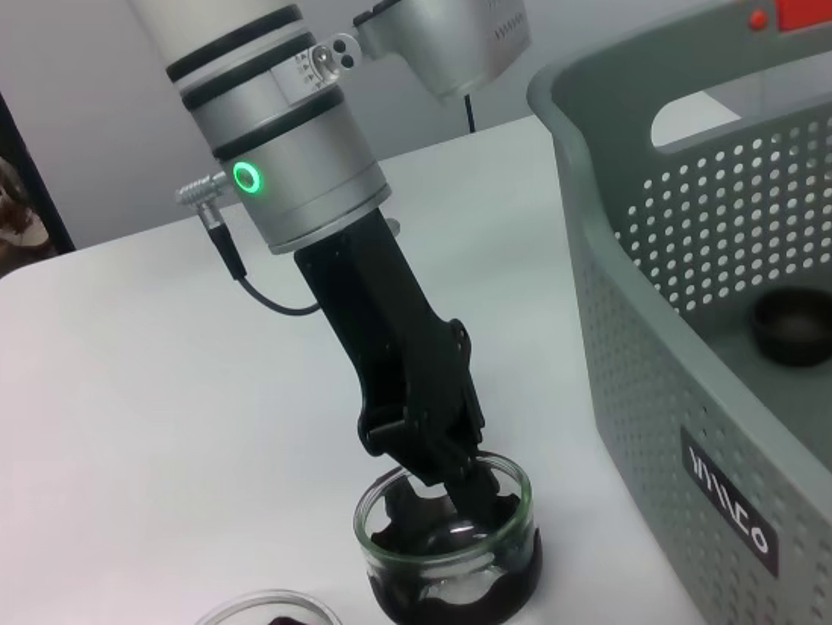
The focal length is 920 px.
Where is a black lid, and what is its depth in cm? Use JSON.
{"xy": [799, 326], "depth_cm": 48.8}
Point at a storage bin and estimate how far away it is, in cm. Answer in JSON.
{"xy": [691, 337], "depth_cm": 28.9}
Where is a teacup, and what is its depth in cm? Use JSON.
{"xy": [449, 542], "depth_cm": 39.2}
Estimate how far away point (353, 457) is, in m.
0.49
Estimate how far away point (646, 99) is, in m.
0.42
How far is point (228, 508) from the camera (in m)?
0.48
